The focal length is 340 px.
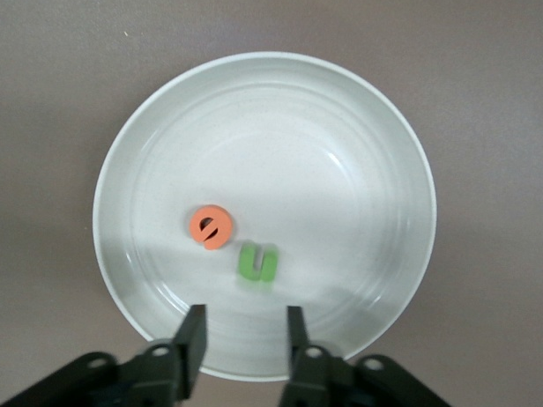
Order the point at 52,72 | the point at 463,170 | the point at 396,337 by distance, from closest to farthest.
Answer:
1. the point at 52,72
2. the point at 463,170
3. the point at 396,337

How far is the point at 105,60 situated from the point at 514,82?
25.0cm

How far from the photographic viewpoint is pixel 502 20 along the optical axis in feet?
0.673

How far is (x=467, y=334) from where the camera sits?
10.02 inches

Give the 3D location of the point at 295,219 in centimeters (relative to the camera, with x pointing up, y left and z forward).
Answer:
(-1.0, -1.5, 21.8)

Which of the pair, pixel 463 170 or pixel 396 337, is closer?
pixel 463 170

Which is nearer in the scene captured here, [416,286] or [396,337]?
[416,286]

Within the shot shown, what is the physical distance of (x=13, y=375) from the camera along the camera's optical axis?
0.233 m

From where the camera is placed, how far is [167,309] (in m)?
0.218

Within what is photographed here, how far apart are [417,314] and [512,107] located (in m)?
0.154

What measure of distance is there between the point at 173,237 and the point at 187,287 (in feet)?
0.115

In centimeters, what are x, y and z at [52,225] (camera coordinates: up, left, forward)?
(-1.4, 13.7, 21.1)

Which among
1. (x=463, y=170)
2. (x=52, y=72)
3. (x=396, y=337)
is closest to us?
(x=52, y=72)

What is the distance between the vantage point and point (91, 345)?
0.762ft

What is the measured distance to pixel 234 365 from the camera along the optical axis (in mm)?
224

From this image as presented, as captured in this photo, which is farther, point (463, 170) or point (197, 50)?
point (463, 170)

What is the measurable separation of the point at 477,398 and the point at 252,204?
23.9 centimetres

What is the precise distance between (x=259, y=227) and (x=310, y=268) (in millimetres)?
44

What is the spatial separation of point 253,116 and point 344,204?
0.258ft

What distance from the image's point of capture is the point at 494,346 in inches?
10.19

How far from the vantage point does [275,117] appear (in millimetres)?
201

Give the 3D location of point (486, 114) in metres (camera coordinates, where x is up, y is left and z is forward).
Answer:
(0.058, -0.138, 0.218)

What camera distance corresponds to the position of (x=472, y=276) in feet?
0.799
